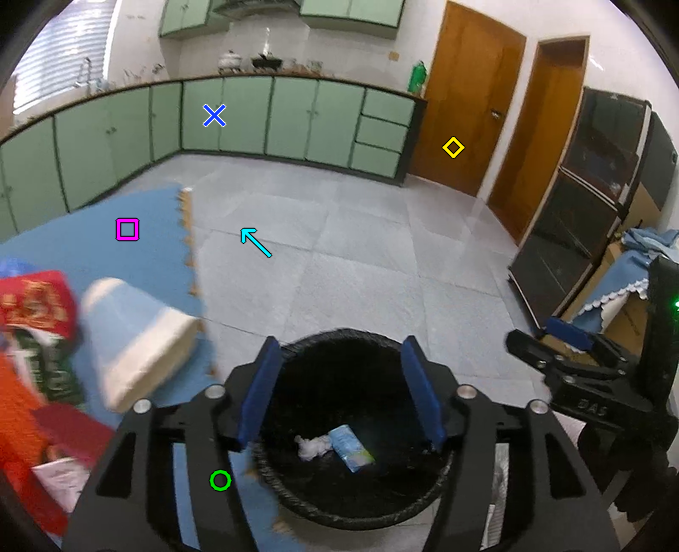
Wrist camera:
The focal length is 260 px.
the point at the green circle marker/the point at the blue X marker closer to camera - the point at the green circle marker
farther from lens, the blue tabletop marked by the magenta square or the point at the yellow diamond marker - the point at the yellow diamond marker
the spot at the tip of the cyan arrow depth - 115.3 cm
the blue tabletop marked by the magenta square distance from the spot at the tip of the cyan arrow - 96.2 cm
